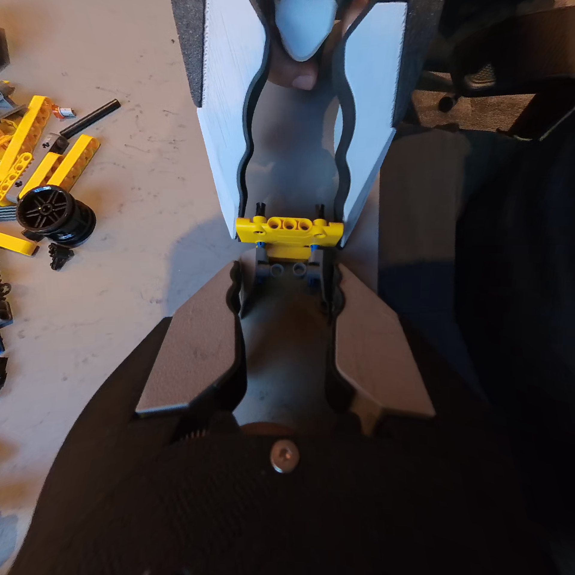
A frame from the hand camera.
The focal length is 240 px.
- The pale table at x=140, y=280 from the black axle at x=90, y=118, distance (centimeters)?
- It comes to 13.0 centimeters.
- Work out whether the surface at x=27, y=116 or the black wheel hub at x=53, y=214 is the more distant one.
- Looks like the surface at x=27, y=116.
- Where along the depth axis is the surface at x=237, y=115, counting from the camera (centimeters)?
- 11.0 centimeters.
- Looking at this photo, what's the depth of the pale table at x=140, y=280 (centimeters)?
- 15.2 centimeters, roughly.
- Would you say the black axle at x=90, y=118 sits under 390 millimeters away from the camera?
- Yep.
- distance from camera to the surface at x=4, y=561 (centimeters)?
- Approximately 11.7 centimeters.
